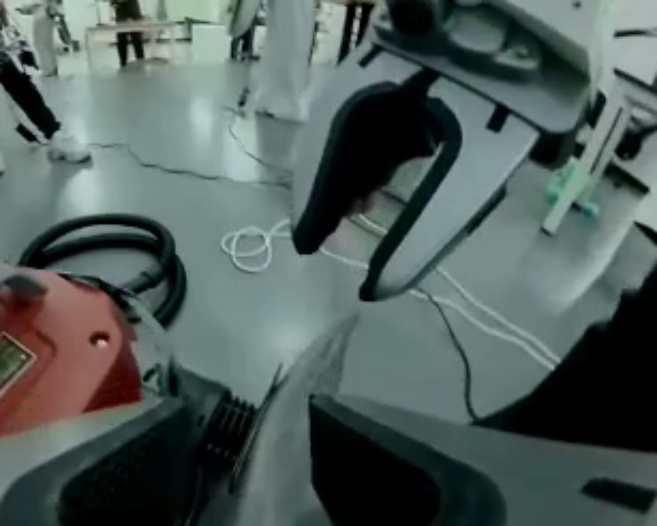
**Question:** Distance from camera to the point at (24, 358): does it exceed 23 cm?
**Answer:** nope

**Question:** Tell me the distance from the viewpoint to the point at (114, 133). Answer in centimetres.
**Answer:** about 130.9 cm

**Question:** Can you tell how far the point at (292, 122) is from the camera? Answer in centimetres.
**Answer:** about 179.5 cm

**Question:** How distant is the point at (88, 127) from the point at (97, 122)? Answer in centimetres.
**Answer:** about 7.4 cm

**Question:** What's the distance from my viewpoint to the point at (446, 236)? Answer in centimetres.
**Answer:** about 12.4 cm

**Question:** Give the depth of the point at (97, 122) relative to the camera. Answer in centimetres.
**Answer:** about 137.8 cm

